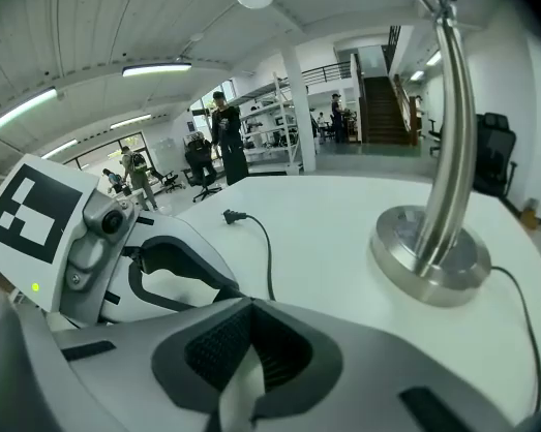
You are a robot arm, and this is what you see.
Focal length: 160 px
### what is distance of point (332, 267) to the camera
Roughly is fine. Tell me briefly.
Somewhere near 17 cm.

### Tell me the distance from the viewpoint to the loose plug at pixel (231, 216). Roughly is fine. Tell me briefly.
Maybe 29 cm.

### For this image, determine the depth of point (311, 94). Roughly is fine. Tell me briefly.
Roughly 420 cm from the viewpoint.

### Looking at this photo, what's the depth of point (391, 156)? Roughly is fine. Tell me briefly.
262 cm from the camera.

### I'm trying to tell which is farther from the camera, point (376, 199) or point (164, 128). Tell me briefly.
Point (164, 128).

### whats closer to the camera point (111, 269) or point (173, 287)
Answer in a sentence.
Point (111, 269) is nearer the lens.

